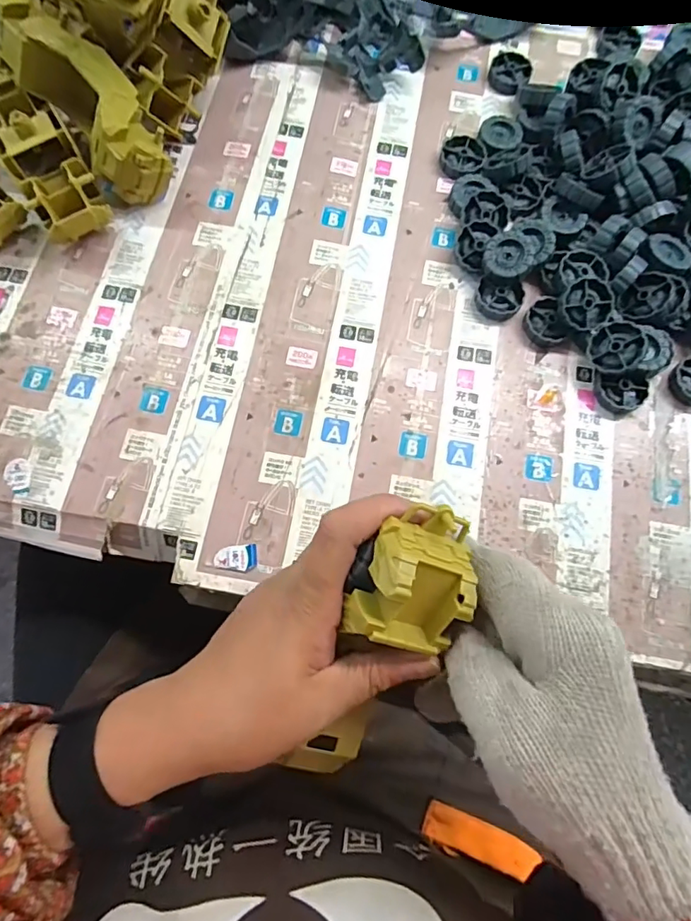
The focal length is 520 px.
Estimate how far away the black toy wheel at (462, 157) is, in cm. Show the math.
Edges: (439, 156), (486, 156)
Physical size: about 4.2 cm
Size in the image = 486 - 439 = 47 px
Distance = focal length * physical size / size in the image = 520 * 4.2 / 47 = 46.5 cm
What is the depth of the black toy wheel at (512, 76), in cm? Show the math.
Edges: (487, 73), (531, 73)
Physical size: about 4.1 cm
Size in the image = 531 - 487 = 44 px
Distance = focal length * physical size / size in the image = 520 * 4.1 / 44 = 48.5 cm
